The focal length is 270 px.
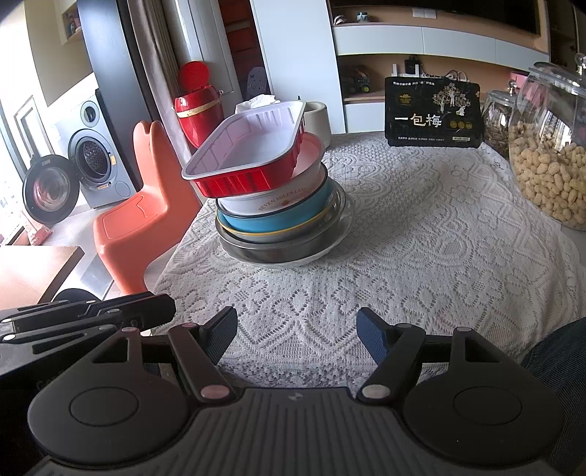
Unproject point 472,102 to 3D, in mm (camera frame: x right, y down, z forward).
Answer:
(413, -335, 472)

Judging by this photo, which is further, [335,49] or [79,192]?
[79,192]

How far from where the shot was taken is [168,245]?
0.774 meters

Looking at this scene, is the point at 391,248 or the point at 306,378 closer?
the point at 306,378

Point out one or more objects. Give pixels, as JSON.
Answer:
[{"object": "tray", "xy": [249, 161]}]

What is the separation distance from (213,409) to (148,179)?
1.014 m

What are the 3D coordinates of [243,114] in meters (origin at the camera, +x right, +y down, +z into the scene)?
(-0.073, -0.184, 0.345)

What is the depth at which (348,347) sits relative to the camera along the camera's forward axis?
255 millimetres

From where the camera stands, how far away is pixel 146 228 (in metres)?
0.712

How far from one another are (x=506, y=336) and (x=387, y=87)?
1.753 ft

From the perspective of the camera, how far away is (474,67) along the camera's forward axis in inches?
56.63

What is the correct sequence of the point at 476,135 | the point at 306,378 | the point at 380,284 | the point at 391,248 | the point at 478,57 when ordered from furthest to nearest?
the point at 478,57, the point at 476,135, the point at 391,248, the point at 380,284, the point at 306,378

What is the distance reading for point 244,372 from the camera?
25.3 cm

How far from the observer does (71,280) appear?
1156 millimetres

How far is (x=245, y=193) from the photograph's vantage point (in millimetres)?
252

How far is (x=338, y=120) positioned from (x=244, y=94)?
0.727 metres

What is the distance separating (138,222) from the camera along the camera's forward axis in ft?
2.498

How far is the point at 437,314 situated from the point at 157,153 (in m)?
0.744
